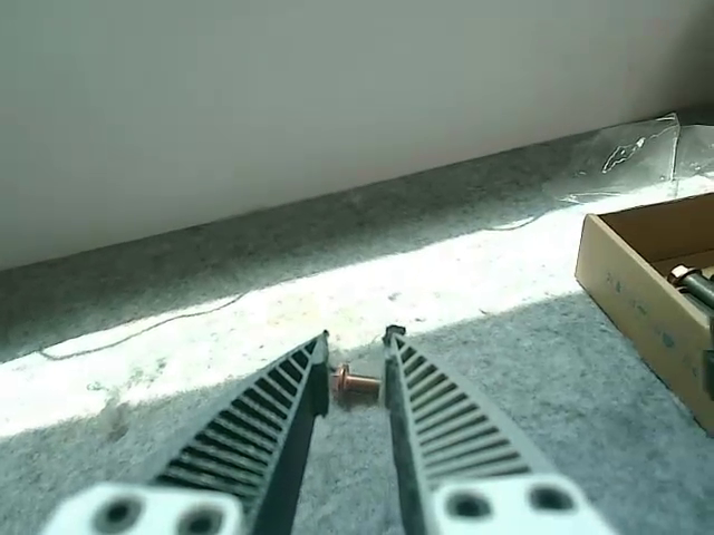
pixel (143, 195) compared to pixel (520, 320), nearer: Pixel (520, 320)
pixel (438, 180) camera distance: 49 cm
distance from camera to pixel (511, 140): 52 cm
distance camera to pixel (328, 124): 46 cm
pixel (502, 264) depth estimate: 37 cm
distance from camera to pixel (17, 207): 43 cm
